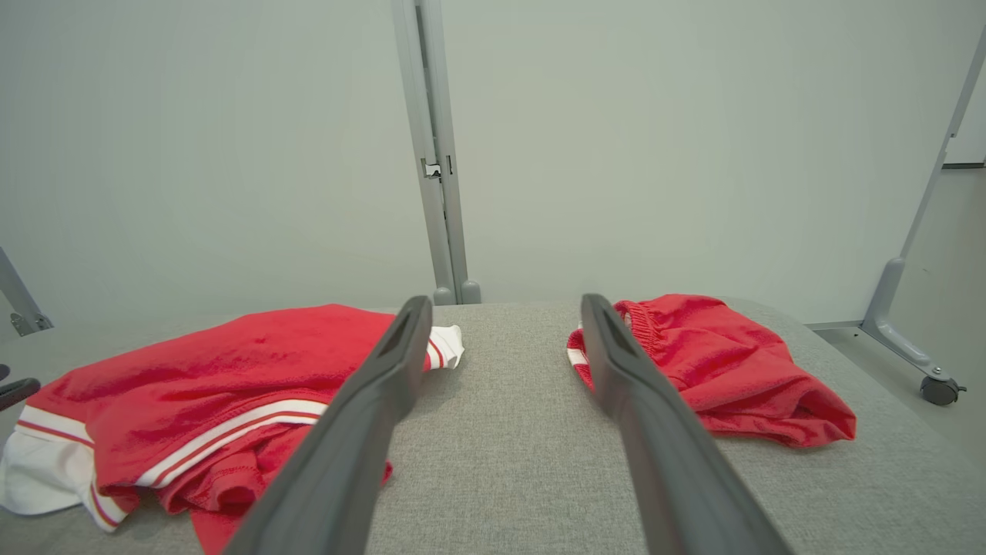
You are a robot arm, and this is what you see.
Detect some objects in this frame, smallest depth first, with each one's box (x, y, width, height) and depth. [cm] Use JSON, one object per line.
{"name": "red jacket", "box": [0, 305, 463, 248], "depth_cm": 24.9}
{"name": "white rolling whiteboard", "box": [0, 0, 434, 325], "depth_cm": 66.4}
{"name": "white rolling whiteboard", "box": [443, 0, 543, 322], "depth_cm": 67.5}

